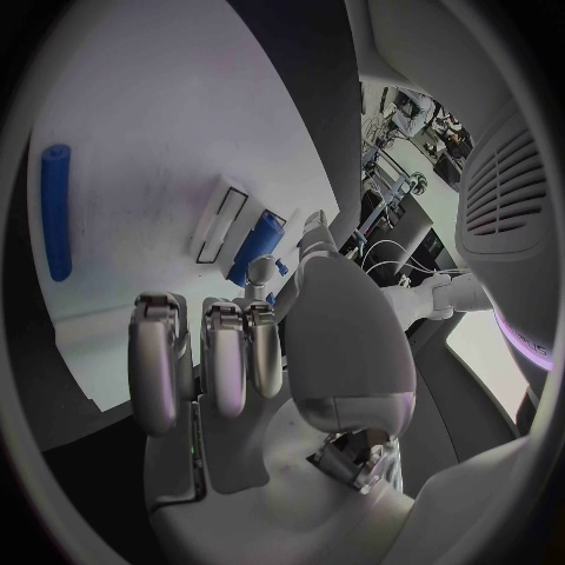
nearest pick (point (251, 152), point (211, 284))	Point (251, 152).
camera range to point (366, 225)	47.7 in.
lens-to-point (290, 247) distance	9.5 in.
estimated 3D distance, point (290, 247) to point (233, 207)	5.8 in.
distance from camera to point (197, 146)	2.7 in.
